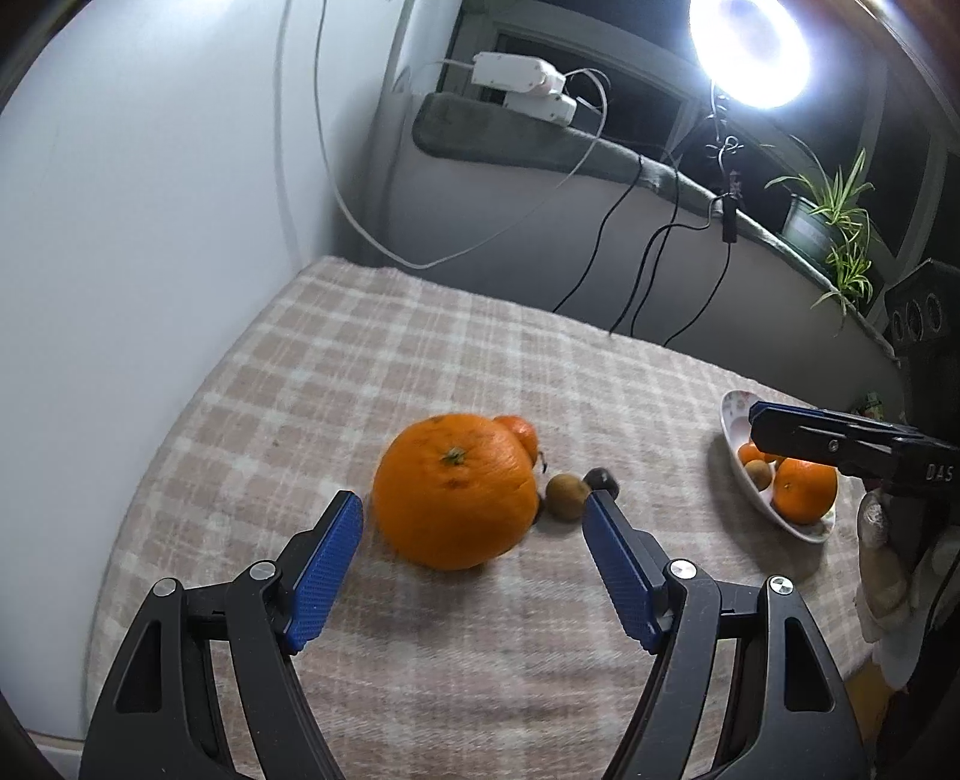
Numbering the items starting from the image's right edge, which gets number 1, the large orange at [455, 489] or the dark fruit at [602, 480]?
the dark fruit
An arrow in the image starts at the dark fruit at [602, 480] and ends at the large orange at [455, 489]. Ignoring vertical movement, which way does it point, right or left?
left
